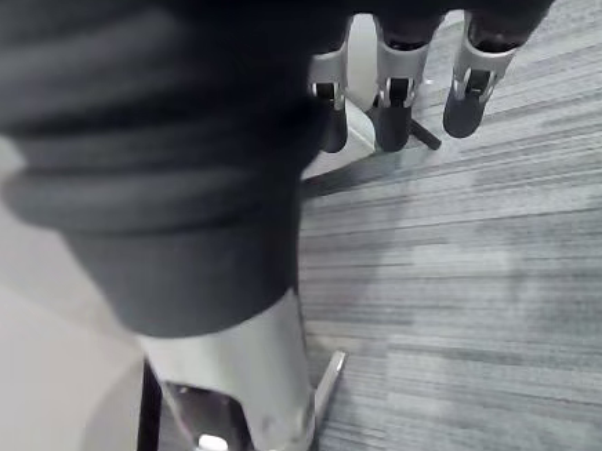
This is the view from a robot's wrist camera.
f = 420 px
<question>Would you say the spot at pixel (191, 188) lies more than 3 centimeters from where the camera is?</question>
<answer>yes</answer>
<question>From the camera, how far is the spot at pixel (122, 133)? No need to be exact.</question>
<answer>approximately 4 centimeters</answer>
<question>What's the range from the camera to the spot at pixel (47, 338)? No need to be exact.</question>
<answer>approximately 88 centimeters</answer>
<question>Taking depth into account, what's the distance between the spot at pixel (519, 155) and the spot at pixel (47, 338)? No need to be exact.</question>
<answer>approximately 94 centimeters</answer>
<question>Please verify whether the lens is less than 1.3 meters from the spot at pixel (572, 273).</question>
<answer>yes</answer>
